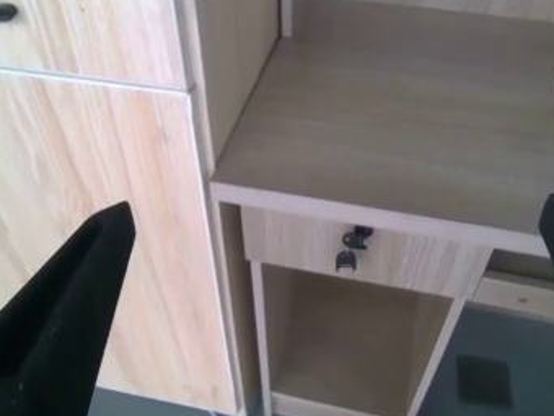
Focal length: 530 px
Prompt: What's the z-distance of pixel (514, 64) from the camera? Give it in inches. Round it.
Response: It's 27in away.

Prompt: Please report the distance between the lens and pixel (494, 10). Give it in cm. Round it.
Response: It's 75cm away.

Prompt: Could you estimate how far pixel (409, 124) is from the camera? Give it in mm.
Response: Estimated at 601mm.

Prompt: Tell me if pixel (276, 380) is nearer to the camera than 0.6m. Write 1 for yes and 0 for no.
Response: 0

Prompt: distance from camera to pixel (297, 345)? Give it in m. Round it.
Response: I'd say 0.97m.

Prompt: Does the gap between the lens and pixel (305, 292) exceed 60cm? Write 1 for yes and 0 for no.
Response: 1

